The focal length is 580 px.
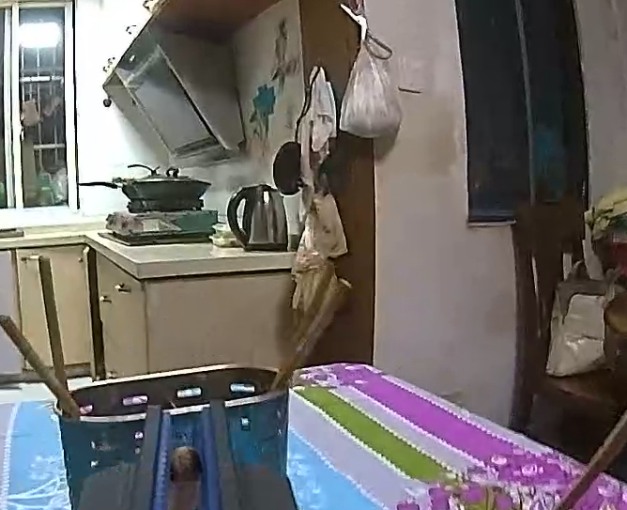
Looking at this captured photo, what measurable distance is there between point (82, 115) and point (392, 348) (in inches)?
99.49

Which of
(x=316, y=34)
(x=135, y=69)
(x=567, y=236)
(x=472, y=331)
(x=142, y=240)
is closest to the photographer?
(x=316, y=34)

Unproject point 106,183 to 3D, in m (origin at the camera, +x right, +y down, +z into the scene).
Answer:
(-0.857, -0.307, 2.297)

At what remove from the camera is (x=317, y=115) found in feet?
5.08

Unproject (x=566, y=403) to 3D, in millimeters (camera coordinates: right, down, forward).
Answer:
(817, 441, 1655)

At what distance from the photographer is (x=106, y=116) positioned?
322.4cm

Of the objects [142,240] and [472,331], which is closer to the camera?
[472,331]

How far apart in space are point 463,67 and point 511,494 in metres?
1.55

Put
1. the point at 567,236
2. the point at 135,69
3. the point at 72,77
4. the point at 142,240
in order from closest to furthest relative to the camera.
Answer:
1. the point at 567,236
2. the point at 142,240
3. the point at 135,69
4. the point at 72,77

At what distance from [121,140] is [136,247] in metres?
1.44

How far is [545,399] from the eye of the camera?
1.78 meters

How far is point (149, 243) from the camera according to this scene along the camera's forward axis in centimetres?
209.4

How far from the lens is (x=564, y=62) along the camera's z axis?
6.861 feet

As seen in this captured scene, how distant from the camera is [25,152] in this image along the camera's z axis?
3132 millimetres

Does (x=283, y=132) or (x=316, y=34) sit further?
(x=283, y=132)

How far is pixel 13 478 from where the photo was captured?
46.1 centimetres

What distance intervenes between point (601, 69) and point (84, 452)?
2449 millimetres

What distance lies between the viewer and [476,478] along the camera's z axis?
1.622ft

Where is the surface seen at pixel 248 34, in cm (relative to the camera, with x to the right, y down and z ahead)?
(-22.5, -86.4, 213.9)

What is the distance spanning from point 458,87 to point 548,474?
138.7 centimetres

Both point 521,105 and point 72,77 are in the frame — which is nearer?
point 521,105

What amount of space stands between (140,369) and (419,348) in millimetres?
846

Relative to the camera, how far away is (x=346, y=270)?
1603mm
